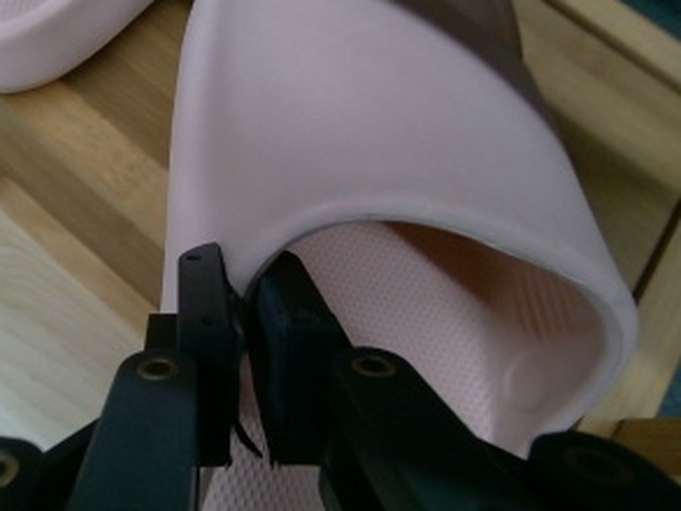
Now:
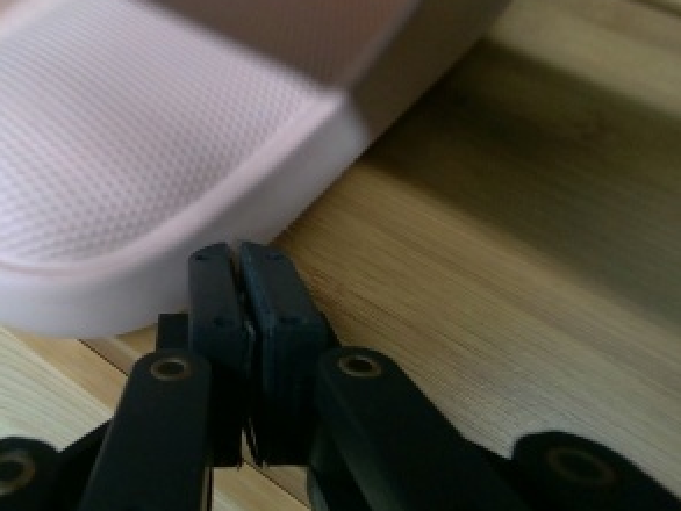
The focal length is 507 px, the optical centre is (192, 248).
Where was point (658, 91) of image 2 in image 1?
[613, 133]
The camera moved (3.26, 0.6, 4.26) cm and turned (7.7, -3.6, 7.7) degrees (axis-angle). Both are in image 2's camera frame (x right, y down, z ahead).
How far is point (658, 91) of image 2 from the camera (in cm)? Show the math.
Same point in image 1: (613, 133)
Lens distortion: small
Without the rotation = (613, 133) rotated by (-7.7, 3.6, -7.7) degrees = (641, 140)
Disparity in y = 140 - 91 = 49 px
Pixels from centre = 140 - 248 = -108 px
Depth = (focal length * move down - pixels from centre * move ahead) / disparity = (507 * 0.6 - (-108) * 4.26) / 49 = (304.2 - (-460.08)) / 49 = 764.28 / 49 = 15.6 cm
